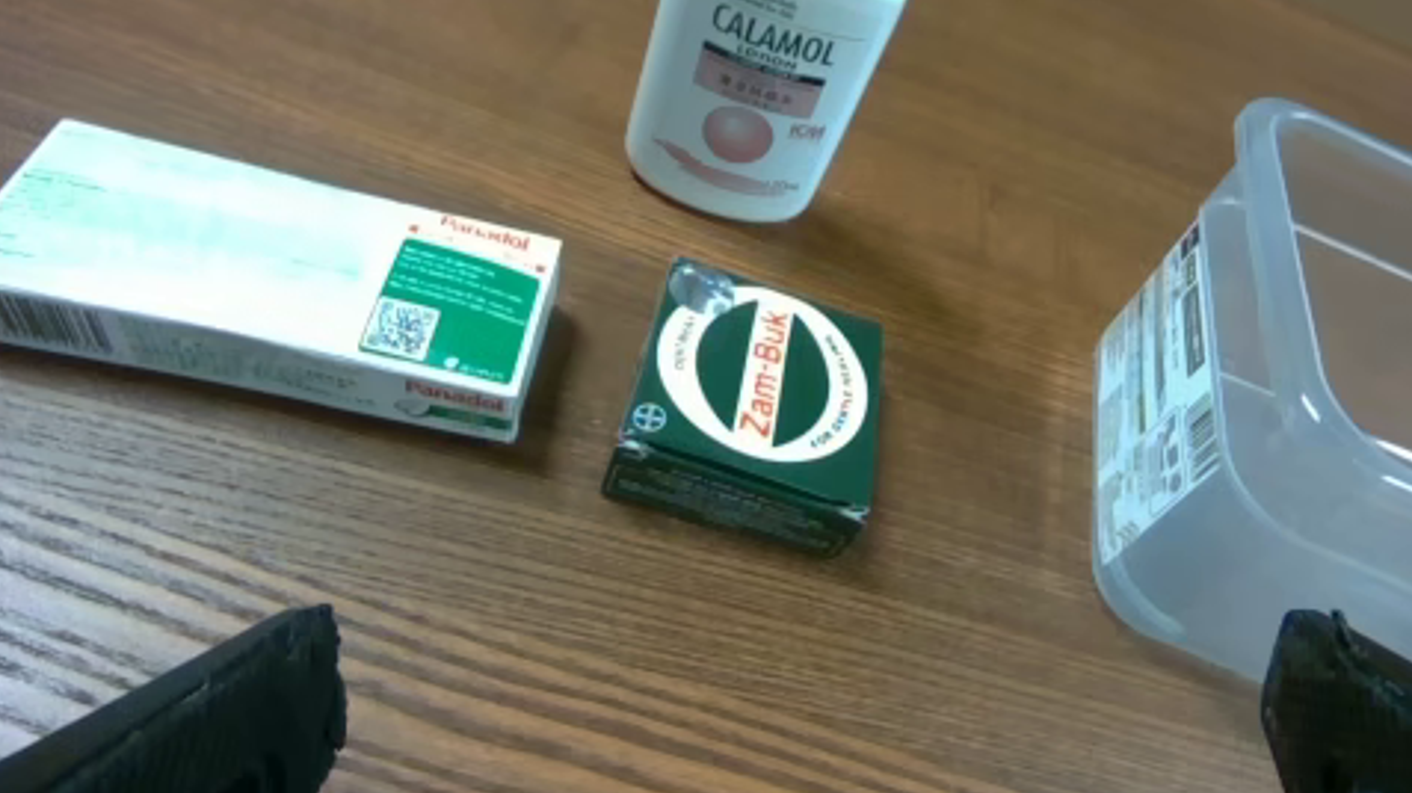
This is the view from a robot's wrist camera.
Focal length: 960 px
Input: need width of the small green Zam-Buk box at 753,421
Answer in cm. Number only.
Output: 6.0
